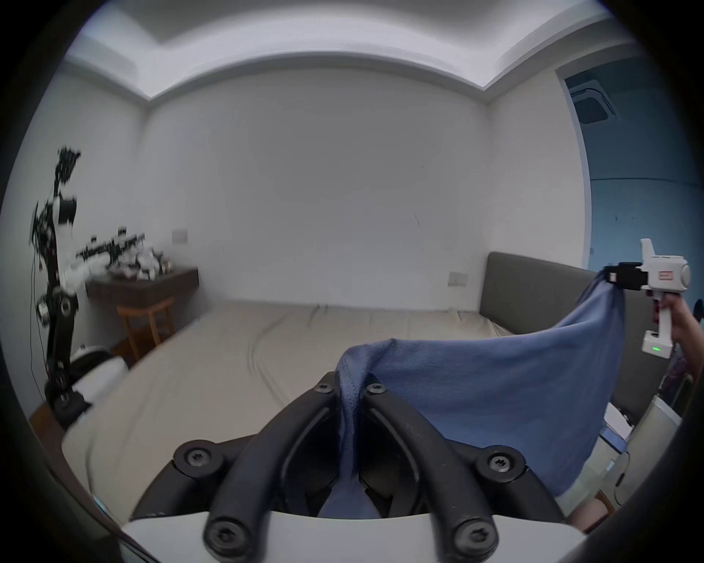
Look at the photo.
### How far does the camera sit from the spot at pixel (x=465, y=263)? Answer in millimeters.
Approximately 1459 mm

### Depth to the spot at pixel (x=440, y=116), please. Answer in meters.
Approximately 1.183 m

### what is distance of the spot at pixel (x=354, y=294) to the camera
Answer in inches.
Approximately 57.1 in

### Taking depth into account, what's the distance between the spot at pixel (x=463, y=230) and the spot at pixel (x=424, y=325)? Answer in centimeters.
Approximately 78.5 cm

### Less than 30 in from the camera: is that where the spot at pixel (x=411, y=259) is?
No

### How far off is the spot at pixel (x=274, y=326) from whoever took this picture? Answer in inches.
Approximately 42.1 in

